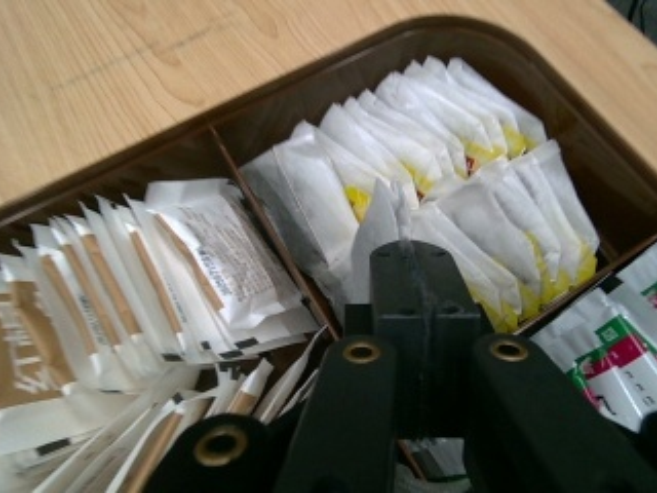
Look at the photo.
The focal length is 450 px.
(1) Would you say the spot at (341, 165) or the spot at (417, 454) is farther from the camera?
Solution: The spot at (341, 165)
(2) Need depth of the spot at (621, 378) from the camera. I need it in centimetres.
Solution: Approx. 13.1 centimeters
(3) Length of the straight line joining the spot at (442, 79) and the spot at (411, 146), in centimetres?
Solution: Approx. 3.6 centimeters
